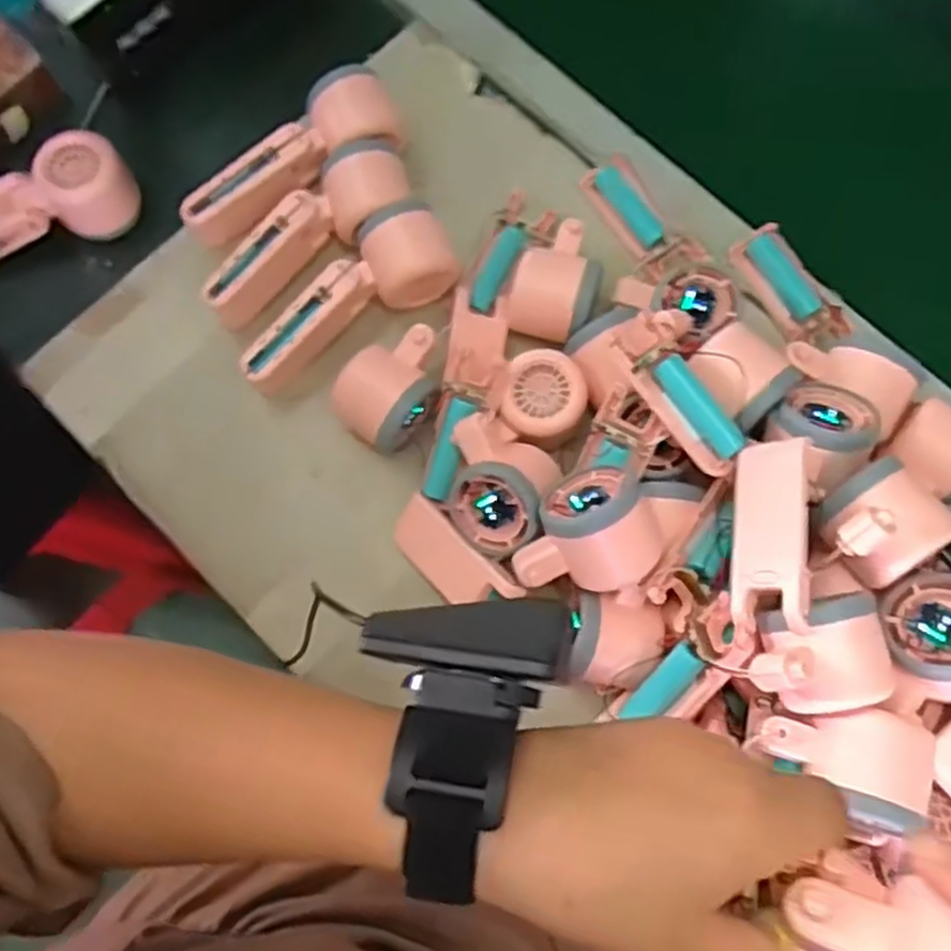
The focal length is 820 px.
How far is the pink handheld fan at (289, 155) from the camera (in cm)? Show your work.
Endpoints: (180, 217), (387, 93)
Real size ~ 17.3 cm
Apparent size = sqrt((387 - 180)**2 + (217 - 93)**2) = 241 px
Depth = focal length * real size / apparent size = 820 * 17.3 / 241 = 58.9 cm
